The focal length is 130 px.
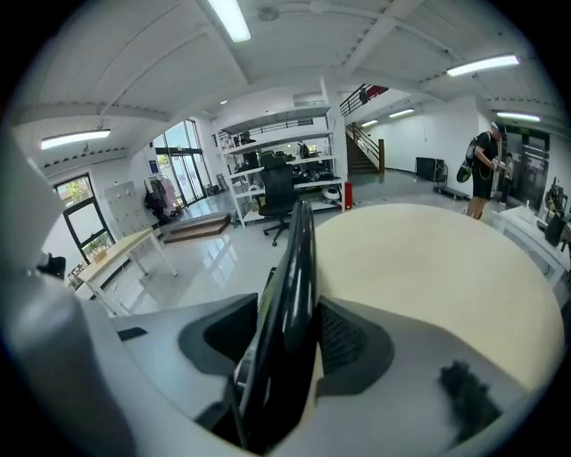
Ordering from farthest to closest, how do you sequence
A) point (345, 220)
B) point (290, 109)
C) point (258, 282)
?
point (290, 109)
point (258, 282)
point (345, 220)

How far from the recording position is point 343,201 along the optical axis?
2.31 meters

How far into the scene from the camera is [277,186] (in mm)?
1988

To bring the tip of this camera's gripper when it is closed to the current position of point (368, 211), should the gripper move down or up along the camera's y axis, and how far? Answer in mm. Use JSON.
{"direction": "up", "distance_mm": 151}

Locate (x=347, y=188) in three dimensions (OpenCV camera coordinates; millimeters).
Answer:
(1061, -771, 2256)

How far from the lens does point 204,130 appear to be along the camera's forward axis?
5848 mm

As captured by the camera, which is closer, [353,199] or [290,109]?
[290,109]

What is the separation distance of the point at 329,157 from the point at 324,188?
60.5 centimetres

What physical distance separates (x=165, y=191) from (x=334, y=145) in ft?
16.14

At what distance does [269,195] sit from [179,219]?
3355mm

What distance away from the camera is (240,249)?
191.2cm

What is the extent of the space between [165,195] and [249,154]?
129.64 inches

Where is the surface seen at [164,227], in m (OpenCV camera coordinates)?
(-3.636, -0.126, 3.116)

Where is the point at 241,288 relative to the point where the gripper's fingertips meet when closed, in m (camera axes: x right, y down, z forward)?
(-0.470, 0.524, 1.146)

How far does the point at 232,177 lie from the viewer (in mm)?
2127

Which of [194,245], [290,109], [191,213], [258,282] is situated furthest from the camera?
[191,213]

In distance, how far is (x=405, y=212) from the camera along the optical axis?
0.53 m

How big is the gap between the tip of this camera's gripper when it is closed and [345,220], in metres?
0.52

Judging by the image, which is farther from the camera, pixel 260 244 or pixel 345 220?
pixel 260 244

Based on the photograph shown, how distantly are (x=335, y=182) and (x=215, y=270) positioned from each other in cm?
227.8

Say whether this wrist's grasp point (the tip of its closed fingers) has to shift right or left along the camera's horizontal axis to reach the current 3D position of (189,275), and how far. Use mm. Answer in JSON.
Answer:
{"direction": "left", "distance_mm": 1341}

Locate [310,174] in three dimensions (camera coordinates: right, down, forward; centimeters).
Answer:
(37.6, -100.6, 225.1)

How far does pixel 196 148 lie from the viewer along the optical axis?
5.71 m

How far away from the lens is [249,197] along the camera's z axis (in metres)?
2.96

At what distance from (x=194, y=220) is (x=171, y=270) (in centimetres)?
195.3

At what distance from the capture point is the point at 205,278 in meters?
1.45
